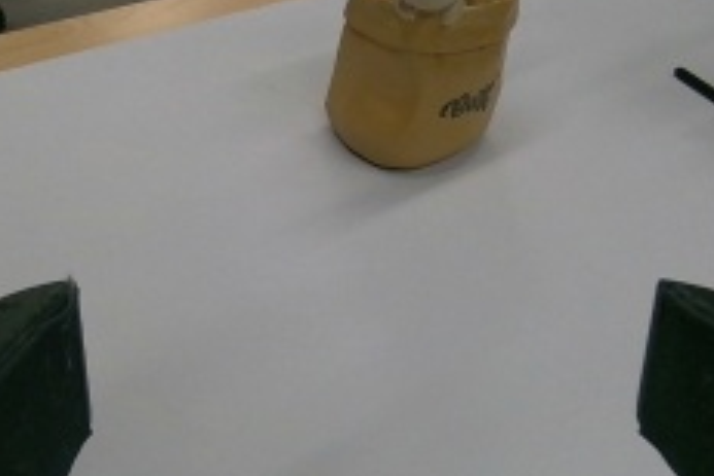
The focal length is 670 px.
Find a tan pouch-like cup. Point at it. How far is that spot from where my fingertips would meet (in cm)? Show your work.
Where the fingertips would meet: pixel (352, 319), depth ≈ 11.4 cm
Tan pouch-like cup: pixel (418, 66), depth ≈ 28.7 cm
Forward = object depth - fingertip depth = 28.7 - 11.4 = 17.3 cm
Right of the fingertips ≈ 4.3 cm
Down from the fingertips ≈ -9.7 cm
Total distance = sqrt(forward^2 + right^2 + down^2) = sqrt(17.3^2 + 4.3^2 + (-9.7)^2) = 20.3 cm
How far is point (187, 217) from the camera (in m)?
0.296
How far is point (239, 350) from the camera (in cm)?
24.2
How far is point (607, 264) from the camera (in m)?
0.280
